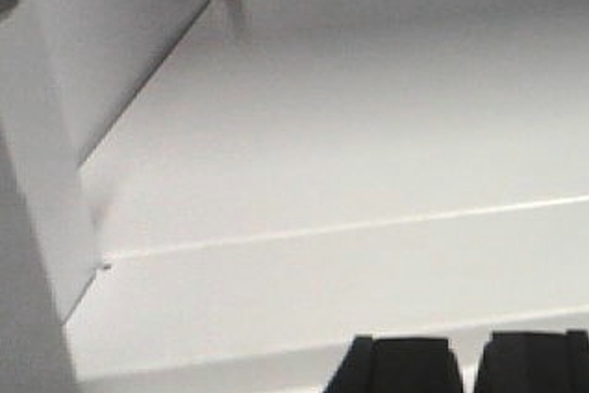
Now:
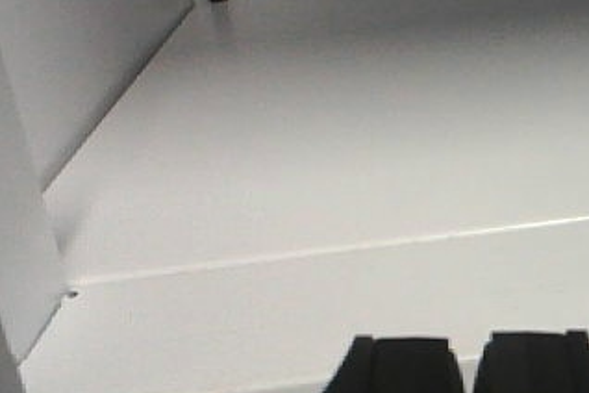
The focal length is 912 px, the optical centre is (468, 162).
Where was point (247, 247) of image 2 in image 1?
[267, 225]
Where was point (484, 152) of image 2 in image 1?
[491, 139]
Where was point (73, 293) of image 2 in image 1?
[106, 266]
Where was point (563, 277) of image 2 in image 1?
[566, 251]
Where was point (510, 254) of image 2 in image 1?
[515, 231]
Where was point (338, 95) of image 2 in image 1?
[350, 86]
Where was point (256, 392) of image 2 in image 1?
[280, 352]
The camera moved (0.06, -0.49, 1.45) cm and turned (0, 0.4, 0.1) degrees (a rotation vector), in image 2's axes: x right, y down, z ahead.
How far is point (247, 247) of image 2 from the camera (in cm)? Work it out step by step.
Match in image 1: (267, 225)
Lens distortion: small
Corrected for the turn = (267, 225) rotated by (0, -0.4, -0.1) degrees = (260, 225)
Parallax in y = 225 - 247 = -22 px
Pixels from centre = 225 - 162 = 63 px
Depth = (focal length * move down - pixels from centre * move ahead) / parallax = (912 * (-0.49) - 63 * 1.45) / (-22) = (-446.88 - 91.35) / (-22) = -538.23 / (-22) = 24.5 cm
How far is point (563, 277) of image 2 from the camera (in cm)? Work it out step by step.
Match in image 1: (566, 251)
Lens distortion: small
Corrected for the turn = (566, 251) rotated by (0, -0.4, -0.1) degrees = (560, 251)
Parallax in y = 251 - 277 = -26 px
Pixels from centre = 251 - 162 = 89 px
Depth = (focal length * move down - pixels from centre * move ahead) / parallax = (912 * (-0.49) - 89 * 1.45) / (-26) = (-446.88 - 129.05) / (-26) = -575.93 / (-26) = 22.2 cm
